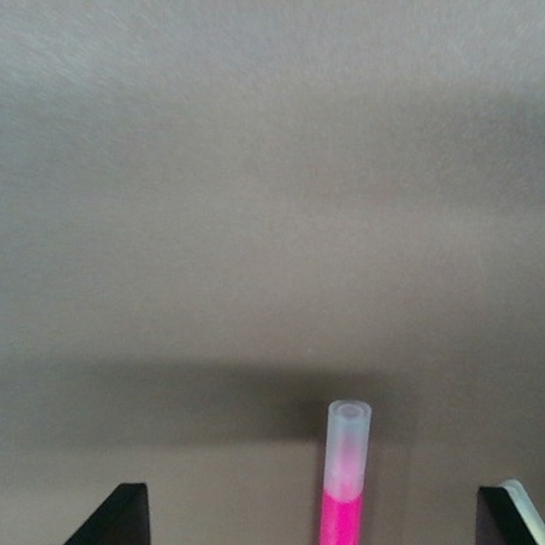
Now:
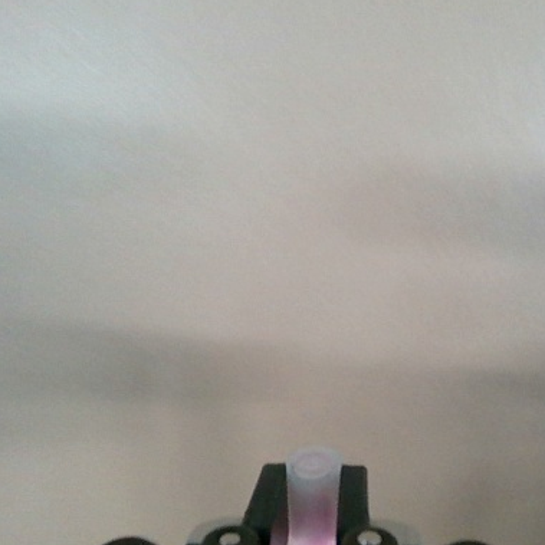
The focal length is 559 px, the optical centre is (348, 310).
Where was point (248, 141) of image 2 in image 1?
out of view
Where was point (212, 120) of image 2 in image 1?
out of view
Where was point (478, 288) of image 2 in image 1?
[264, 100]
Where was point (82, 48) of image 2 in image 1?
out of view
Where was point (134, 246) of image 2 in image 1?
out of view
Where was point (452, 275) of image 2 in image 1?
[221, 82]
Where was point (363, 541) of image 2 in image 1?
on the gripper
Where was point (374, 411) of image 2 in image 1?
[153, 301]
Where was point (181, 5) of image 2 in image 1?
out of view
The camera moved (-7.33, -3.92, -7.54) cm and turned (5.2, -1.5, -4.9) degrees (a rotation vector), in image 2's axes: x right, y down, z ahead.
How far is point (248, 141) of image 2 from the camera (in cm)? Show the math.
Match in image 1: out of view, so can't triangulate
Depth ≈ 22.8 cm
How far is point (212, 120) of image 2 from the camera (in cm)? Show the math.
Match in image 1: out of view, so can't triangulate
Depth ≈ 22.6 cm
